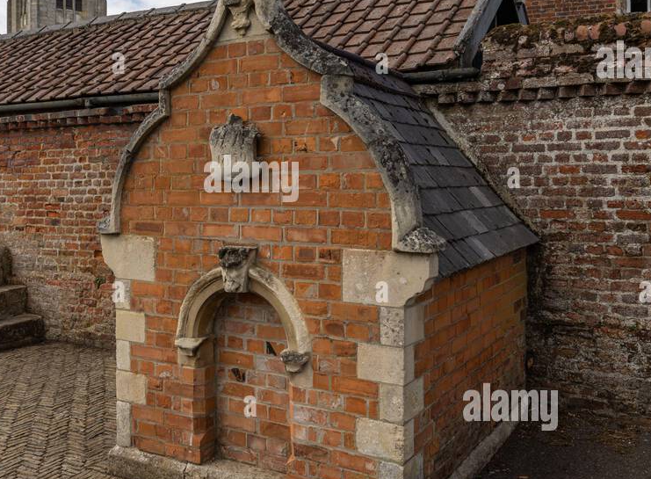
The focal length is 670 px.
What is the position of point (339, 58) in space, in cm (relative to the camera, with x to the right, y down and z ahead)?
(9, -127, 470)

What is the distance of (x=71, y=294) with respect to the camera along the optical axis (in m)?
9.88

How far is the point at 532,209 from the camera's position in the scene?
7.05m

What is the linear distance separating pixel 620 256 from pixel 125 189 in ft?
15.5

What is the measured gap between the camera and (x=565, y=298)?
7.01m

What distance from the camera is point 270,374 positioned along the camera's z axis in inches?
200

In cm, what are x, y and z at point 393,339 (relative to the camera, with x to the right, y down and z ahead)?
(42, 64, 440)

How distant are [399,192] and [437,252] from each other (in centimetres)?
44

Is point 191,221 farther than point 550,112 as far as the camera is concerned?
No

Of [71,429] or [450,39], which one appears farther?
[450,39]

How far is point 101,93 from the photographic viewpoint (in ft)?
31.4

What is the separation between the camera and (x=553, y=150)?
6915mm

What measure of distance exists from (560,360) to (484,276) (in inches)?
75.5

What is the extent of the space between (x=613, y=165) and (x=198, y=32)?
6.99 m

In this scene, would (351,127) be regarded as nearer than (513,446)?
Yes

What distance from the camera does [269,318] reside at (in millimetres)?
5074

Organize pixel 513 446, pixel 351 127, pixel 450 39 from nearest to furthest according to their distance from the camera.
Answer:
pixel 351 127, pixel 513 446, pixel 450 39

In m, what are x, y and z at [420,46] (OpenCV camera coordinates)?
(1.05, -2.18, 7.64)

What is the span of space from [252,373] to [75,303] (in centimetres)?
572

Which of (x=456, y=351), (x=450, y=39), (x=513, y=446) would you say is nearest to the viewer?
(x=456, y=351)

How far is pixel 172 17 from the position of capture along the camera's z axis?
1191 centimetres

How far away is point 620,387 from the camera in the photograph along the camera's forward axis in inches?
273

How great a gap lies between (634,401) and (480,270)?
8.16 feet
